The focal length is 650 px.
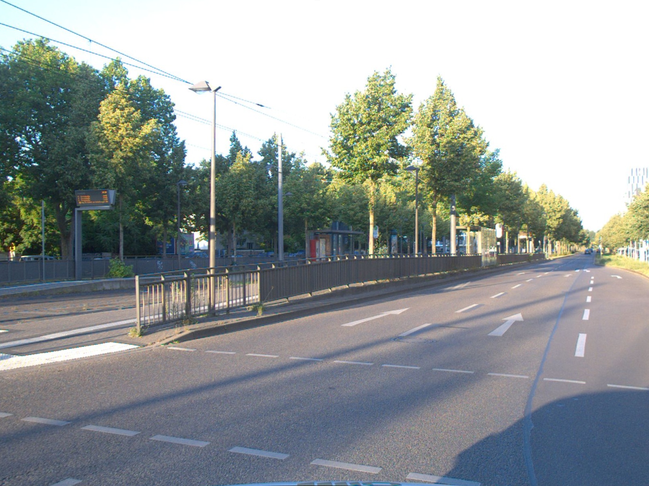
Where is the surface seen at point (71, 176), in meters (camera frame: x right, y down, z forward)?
(-15.49, -3.89, 39.91)

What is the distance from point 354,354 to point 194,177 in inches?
2085

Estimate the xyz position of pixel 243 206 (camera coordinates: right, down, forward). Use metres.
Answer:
(-4.44, -1.93, 36.11)

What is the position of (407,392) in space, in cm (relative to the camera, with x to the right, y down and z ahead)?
(90, 155, 712)

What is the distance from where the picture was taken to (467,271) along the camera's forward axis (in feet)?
125

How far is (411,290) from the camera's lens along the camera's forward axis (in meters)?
24.1

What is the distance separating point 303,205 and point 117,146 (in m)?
20.0

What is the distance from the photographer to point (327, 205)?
1813 inches

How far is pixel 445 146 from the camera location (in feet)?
107

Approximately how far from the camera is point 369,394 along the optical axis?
7.16 metres

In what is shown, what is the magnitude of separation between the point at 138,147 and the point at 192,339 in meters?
18.8

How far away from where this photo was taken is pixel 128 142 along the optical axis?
27449 mm

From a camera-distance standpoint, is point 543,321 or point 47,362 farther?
point 543,321

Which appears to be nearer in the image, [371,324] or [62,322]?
[62,322]

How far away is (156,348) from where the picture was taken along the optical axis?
1017 cm

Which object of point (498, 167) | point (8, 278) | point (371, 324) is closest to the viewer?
point (371, 324)

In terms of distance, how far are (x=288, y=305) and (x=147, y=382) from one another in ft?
26.7

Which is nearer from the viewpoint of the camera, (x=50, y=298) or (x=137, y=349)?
(x=137, y=349)

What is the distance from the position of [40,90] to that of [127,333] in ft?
130

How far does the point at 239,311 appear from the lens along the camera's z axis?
47.3ft

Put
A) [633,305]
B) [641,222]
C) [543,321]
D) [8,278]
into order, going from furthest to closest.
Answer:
[641,222] → [8,278] → [633,305] → [543,321]

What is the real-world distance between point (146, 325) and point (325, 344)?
9.88 feet

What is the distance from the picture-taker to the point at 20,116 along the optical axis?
133 feet
